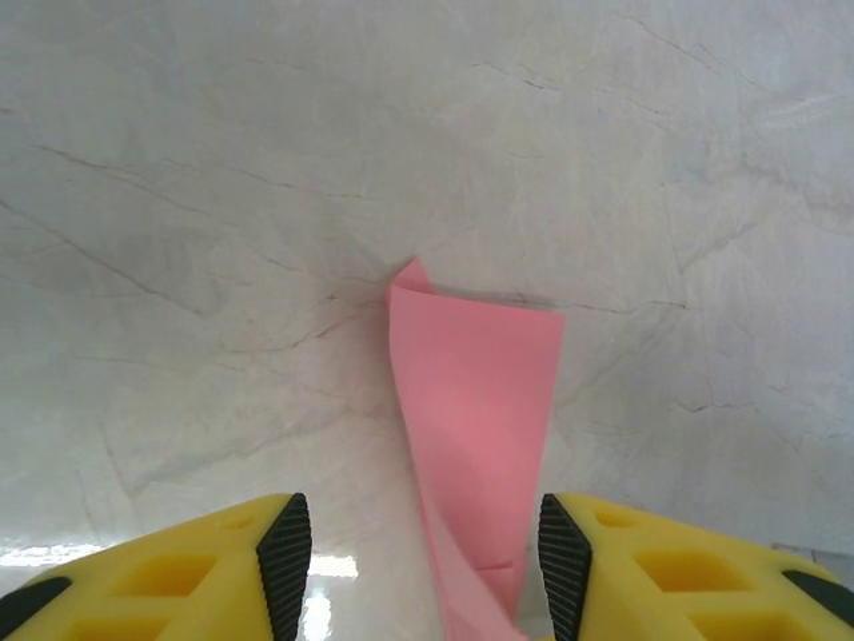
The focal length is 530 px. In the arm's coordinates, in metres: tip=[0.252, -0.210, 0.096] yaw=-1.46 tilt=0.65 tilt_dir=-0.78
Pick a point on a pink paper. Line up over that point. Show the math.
Pink paper: pixel (473, 363)
Going straight down, the gripper lands at: (289, 423)
Offset right in the picture ≈ 0.068 m
Offset up in the picture ≈ 0.014 m
Picture right, in the arm's axes = (cos(yaw), sin(yaw)) = (cos(-1.46), sin(-1.46)) = (0.111, -0.994)
Picture up, in the arm's axes = (-sin(yaw), cos(yaw)) = (0.994, 0.111)
Move = offset right · picture right + offset up · picture up = 0.068 · (0.111, -0.994) + 0.014 · (0.994, 0.111) = (0.021, -0.066) m
Target = tip + move = (0.252, -0.210) + (0.021, -0.066) = (0.273, -0.276) m
Length of the move = √(0.021² + (-0.066)²) = 0.069 m
Lined up before moving (within 0.02 m)? 0.069 ≥ 0.02, so no
